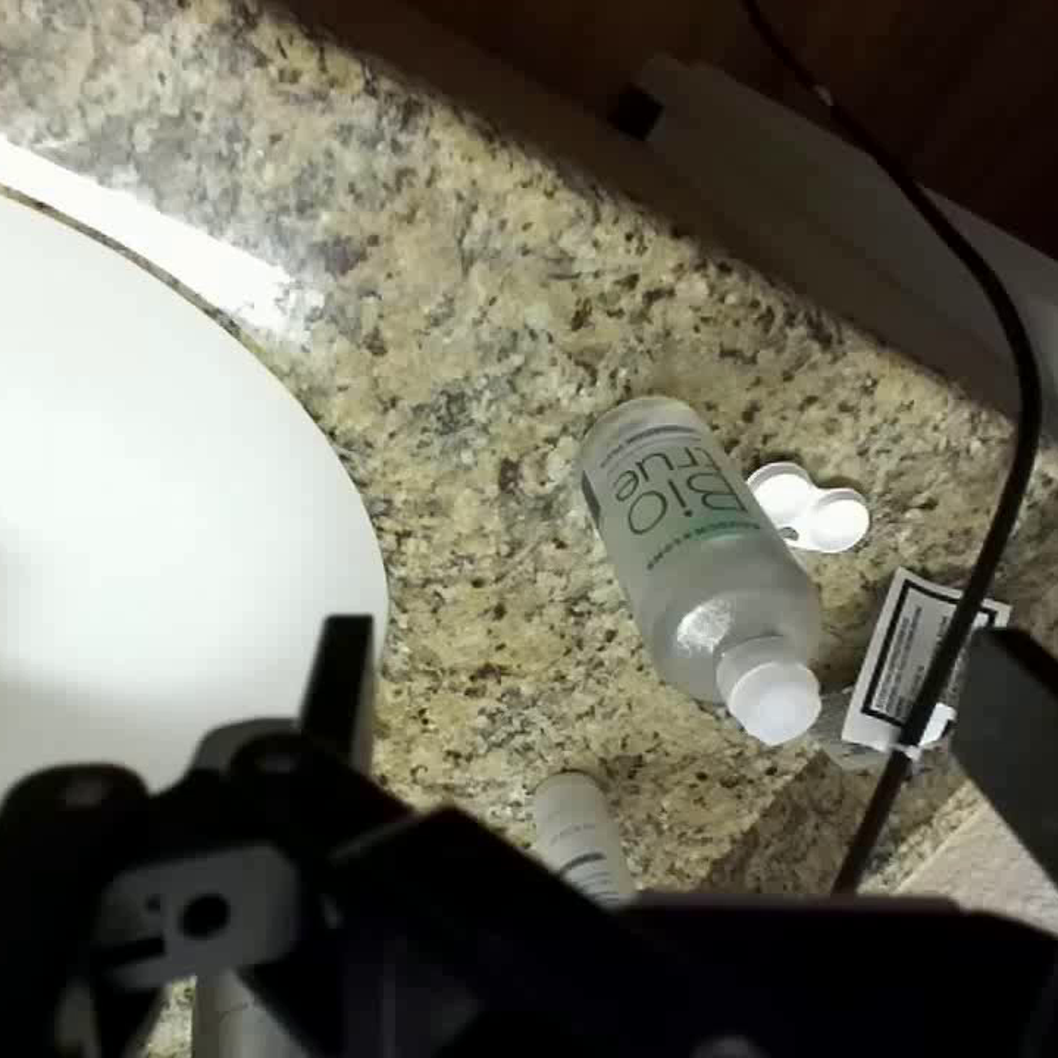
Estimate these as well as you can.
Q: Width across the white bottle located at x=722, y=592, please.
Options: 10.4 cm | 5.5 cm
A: 5.5 cm
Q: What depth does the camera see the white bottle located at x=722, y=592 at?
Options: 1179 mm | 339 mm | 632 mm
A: 339 mm
